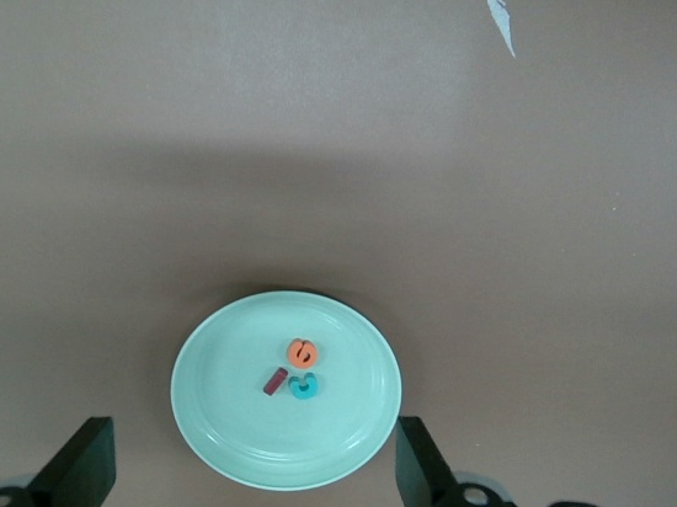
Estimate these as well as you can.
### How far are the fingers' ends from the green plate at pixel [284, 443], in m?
0.303 meters

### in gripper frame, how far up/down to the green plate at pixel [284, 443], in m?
0.145 meters down

